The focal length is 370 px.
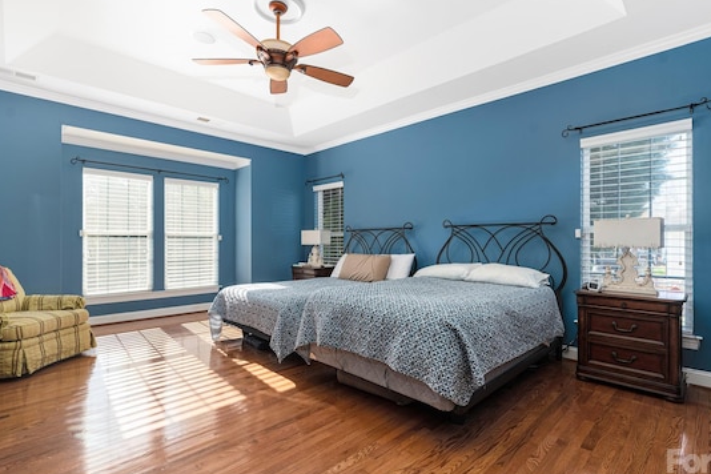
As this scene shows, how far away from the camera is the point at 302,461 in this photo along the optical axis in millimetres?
1903

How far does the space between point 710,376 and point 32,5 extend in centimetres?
596

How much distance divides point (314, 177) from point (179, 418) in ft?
15.1

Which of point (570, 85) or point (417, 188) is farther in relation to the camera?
point (417, 188)

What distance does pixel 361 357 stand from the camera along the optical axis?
257 cm

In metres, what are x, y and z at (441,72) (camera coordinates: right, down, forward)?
(0.87, -1.65, 3.74)

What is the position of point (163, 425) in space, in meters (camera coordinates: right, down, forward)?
(-1.15, 1.14, 2.32)

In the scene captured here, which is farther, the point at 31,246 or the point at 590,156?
the point at 31,246

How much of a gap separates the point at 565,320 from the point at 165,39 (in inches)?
177

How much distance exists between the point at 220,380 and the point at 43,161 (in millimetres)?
3244

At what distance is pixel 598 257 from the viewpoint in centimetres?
321

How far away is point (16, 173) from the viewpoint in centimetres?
412

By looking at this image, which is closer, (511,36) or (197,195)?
(511,36)

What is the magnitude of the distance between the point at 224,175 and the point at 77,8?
3277 millimetres

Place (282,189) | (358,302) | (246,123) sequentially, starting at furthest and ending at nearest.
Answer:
(282,189), (246,123), (358,302)

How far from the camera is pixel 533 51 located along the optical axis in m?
3.13

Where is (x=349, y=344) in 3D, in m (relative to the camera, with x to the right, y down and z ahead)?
(-0.03, 0.73, 2.54)

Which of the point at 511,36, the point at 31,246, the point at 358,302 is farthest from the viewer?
the point at 31,246

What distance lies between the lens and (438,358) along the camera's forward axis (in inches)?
78.4

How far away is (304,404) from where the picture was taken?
2.57m

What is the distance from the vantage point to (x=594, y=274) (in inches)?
127

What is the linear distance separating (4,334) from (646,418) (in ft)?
15.3

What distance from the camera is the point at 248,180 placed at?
240 inches
